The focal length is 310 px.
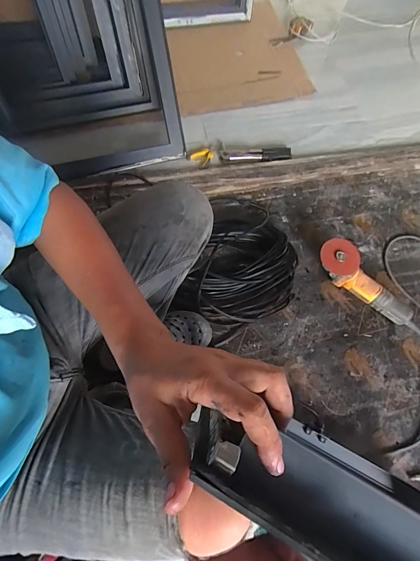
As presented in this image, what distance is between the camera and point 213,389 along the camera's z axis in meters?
0.211

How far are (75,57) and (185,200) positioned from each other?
105.0 cm

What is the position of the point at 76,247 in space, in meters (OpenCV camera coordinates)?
(-0.135, -0.034, 0.312)

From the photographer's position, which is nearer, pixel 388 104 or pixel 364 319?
pixel 364 319

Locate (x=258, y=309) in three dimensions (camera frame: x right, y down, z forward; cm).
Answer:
(13.0, 7.9, 83.4)

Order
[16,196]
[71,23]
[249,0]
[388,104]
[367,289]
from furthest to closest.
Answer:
[249,0] → [388,104] → [71,23] → [367,289] → [16,196]

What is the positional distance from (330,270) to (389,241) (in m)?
0.267

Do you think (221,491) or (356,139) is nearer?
(221,491)

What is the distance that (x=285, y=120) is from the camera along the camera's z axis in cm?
114.9

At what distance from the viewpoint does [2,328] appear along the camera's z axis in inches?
10.46

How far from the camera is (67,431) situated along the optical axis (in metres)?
0.408

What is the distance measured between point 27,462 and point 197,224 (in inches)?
14.91

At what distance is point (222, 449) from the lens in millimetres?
196

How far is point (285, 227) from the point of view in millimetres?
931

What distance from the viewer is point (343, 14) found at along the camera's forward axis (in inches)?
54.19

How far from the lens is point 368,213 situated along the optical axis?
969 mm

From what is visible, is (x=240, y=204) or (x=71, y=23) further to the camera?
(x=71, y=23)

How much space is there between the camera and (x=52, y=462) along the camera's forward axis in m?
0.372

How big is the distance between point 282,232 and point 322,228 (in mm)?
147

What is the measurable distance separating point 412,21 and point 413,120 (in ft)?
1.790

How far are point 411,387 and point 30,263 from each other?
0.888 m

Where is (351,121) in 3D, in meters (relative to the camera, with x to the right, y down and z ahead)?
(0.522, -0.586, 1.142)

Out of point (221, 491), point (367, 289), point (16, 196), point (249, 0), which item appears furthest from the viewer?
point (249, 0)
